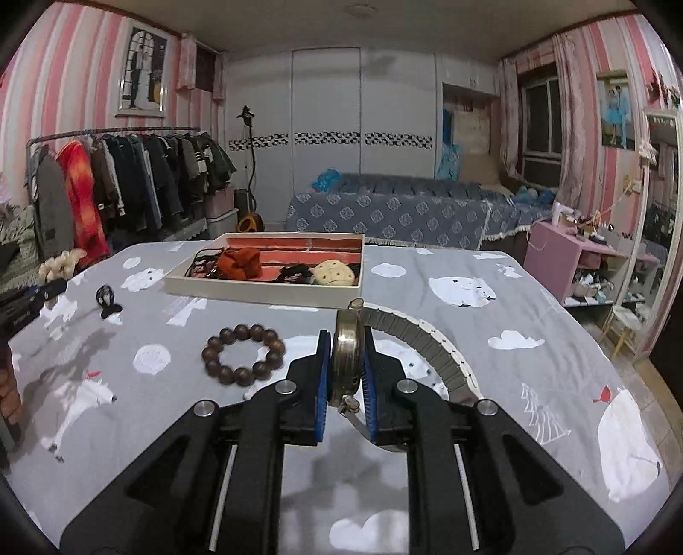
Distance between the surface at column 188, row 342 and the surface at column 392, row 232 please Approximately 1434 mm.
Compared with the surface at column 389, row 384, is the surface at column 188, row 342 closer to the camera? No
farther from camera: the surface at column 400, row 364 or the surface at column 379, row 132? The surface at column 379, row 132 lies farther out.
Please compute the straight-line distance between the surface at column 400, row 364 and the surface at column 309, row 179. That's roughly 3587 mm.
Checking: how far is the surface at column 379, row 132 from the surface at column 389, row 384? I get 3571 mm.
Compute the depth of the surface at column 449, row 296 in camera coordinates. The surface at column 449, row 296 sits about 372 mm away.
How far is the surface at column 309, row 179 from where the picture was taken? 3412 mm.
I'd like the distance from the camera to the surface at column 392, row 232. Roughly 1584 mm from the viewpoint.
